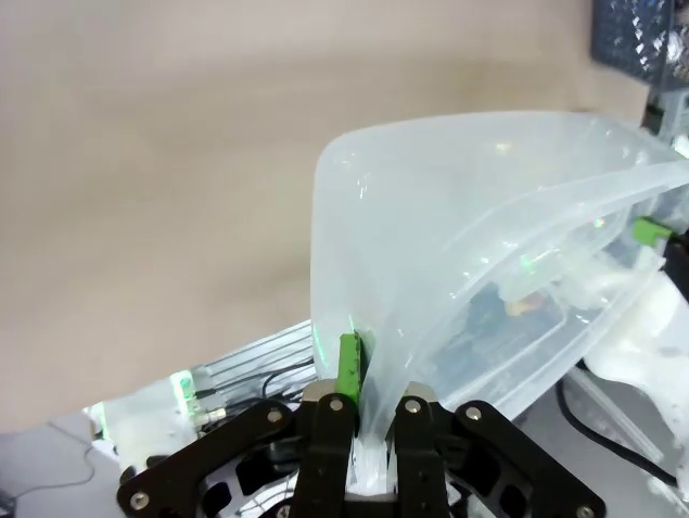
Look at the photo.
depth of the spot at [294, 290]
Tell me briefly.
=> About 16.7 inches from the camera.
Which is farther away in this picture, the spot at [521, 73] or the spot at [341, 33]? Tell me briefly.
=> The farther one is the spot at [521, 73].
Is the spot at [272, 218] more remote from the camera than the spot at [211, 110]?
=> yes
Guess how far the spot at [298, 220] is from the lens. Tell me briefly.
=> 14.9 inches.
